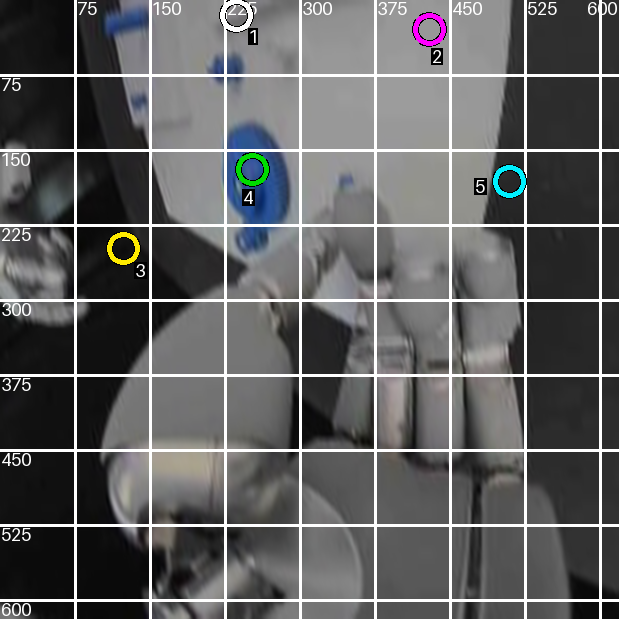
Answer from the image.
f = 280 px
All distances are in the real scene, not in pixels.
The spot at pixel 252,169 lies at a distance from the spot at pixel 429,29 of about 0.115 m.
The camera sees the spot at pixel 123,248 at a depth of 1.109 m.
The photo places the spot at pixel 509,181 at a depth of 0.091 m.
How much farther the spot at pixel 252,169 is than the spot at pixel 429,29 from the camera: 0.080 m.
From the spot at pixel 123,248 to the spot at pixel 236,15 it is 1.278 m.
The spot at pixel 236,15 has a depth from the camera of 0.120 m.
